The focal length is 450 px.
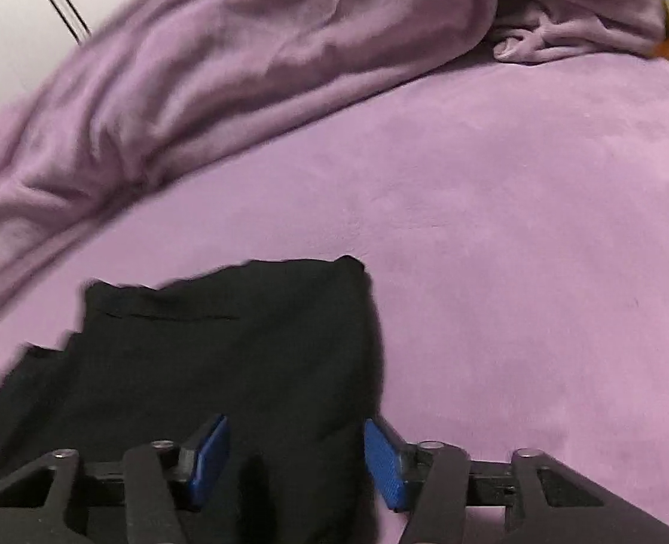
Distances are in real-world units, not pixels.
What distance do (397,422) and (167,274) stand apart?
225 millimetres

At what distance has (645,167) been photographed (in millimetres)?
205

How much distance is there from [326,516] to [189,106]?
0.40m

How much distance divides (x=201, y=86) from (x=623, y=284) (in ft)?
1.28

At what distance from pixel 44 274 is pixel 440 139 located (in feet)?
1.52

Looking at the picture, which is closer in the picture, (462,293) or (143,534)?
(143,534)

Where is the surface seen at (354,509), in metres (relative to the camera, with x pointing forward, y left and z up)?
(0.128, -0.008, -0.076)

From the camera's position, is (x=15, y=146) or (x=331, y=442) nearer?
(x=331, y=442)

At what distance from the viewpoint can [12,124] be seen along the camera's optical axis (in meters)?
0.46

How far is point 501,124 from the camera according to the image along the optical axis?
286 millimetres

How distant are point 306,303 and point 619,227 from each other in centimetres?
16.2

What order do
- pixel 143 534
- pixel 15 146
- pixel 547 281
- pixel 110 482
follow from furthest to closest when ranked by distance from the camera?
1. pixel 15 146
2. pixel 547 281
3. pixel 110 482
4. pixel 143 534

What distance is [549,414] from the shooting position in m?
0.14

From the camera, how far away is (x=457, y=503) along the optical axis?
0.07 meters

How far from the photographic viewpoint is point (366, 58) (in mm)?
383

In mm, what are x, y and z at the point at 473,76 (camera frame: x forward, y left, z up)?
(356, -125, 176)

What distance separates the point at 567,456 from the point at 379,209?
0.584ft

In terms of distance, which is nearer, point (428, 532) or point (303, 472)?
point (428, 532)

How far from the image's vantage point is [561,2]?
318mm

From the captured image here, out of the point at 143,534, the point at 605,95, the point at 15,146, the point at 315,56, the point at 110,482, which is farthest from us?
the point at 15,146

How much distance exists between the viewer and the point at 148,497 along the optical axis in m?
0.07

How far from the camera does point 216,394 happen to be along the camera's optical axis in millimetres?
197

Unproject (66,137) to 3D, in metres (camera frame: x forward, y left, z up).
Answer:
(0.417, 0.294, 0.160)
